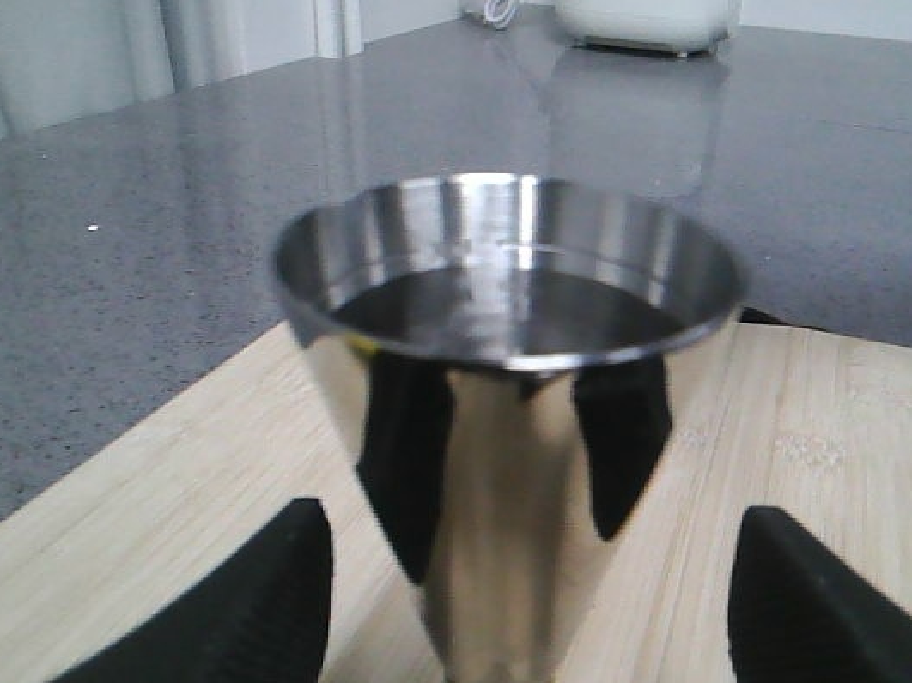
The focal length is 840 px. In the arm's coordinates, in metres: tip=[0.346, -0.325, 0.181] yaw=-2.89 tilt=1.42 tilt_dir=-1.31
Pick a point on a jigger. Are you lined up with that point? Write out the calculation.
Jigger: at (509, 337)
Spot straight below the gripper: (535, 559)
Gap right in the picture ≈ -0.003 m
Gap up in the picture ≈ -0.004 m
Picture right, in the arm's axes = (cos(yaw), sin(yaw)) = (cos(-2.89), sin(-2.89)) = (-0.969, -0.249)
Picture up, in the arm's axes = (-sin(yaw), cos(yaw)) = (0.249, -0.969)
Move = gap right × picture right + gap up × picture up = -0.003 × (-0.969, -0.249) + (-0.004) × (0.249, -0.969) = (0.002, 0.005) m
New position = tip + move = (0.346, -0.325) + (0.002, 0.005) = (0.348, -0.320) m
Distance to move = √(0.002² + 0.005²) = 0.005 m
Lined up (within 0.02 m)? 0.005 < 0.02, so yes
